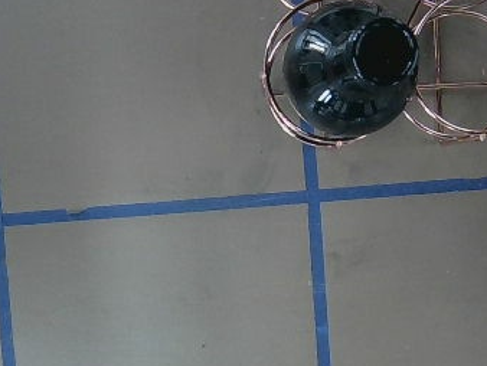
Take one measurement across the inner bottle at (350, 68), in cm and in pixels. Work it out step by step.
Physical size ~ 7.0 cm
Edge pixels: (303, 21), (397, 115)
Size in pixels = sqrt((397 - 303)**2 + (115 - 21)**2) = 133 px
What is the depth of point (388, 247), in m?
0.518
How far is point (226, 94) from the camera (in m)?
0.513
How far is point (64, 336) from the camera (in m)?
0.523
